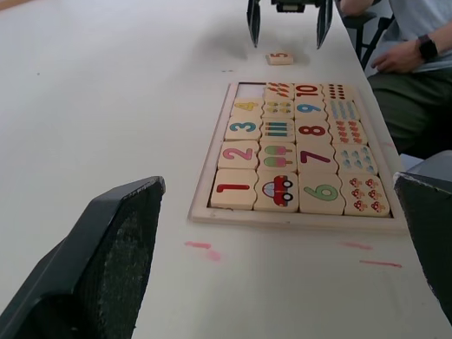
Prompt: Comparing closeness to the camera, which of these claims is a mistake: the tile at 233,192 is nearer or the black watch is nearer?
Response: The black watch is nearer.

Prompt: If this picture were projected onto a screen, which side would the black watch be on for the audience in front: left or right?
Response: Right.

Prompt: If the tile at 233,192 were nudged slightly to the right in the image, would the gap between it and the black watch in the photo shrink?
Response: Yes.

